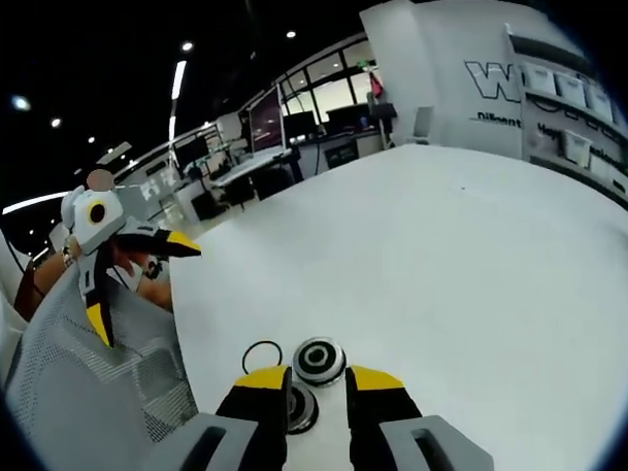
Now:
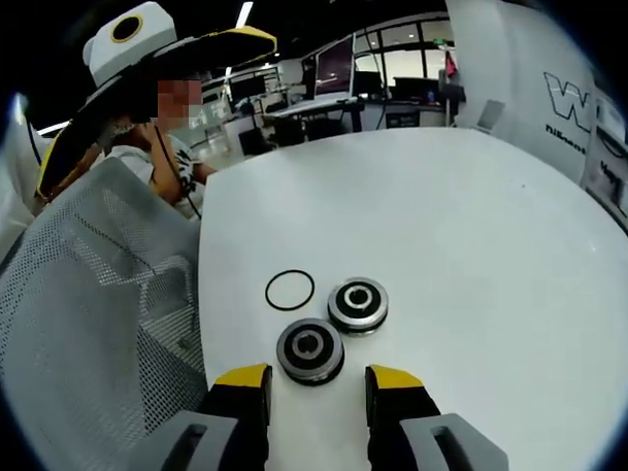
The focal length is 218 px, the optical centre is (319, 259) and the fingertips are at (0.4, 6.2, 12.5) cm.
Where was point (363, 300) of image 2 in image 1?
[321, 357]
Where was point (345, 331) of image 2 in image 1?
[314, 384]
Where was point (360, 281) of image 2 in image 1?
[316, 341]
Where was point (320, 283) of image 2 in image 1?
[285, 349]
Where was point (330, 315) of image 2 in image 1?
[298, 376]
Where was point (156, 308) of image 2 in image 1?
[151, 390]
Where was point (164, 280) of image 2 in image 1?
[153, 363]
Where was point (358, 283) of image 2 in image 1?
[314, 344]
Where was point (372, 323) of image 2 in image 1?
[334, 372]
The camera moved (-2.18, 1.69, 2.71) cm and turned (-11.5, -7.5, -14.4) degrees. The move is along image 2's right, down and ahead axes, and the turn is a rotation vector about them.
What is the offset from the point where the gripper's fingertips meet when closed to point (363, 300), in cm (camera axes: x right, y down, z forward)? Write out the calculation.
Same point in image 1: (321, 357)
Lens distortion: too large to triangulate
Depth by eye ≈ 14.5 cm
Right of the camera = (x − centre x) × depth ÷ focal length = (363 − 319) × 14.5 ÷ 218 = 2.9 cm
Down from the camera = (y − centre y) × depth ÷ focal length = (300 − 259) × 14.5 ÷ 218 = 2.7 cm
From the fingertips = (right, down, depth) − fingertips = (2.9, 2.7, 14.5) − (0.4, 6.2, 12.5) = (2.5, -3.5, 2.0) cm
If I closed now, would that point be between the fingertips? no
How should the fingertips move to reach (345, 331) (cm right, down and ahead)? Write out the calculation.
Same point in image 1: (314, 384)
Lens distortion: too large to triangulate
Depth by eye ≈ 14.4 cm
Right of the camera ≈ 1.8 cm
Down from the camera ≈ 5.0 cm
From the fingertips = (right, down, depth) − fingertips = (1.8, 5.0, 14.4) − (0.4, 6.2, 12.5) = (1.4, -1.2, 1.9) cm
If I closed now, would that point be between the fingertips? no
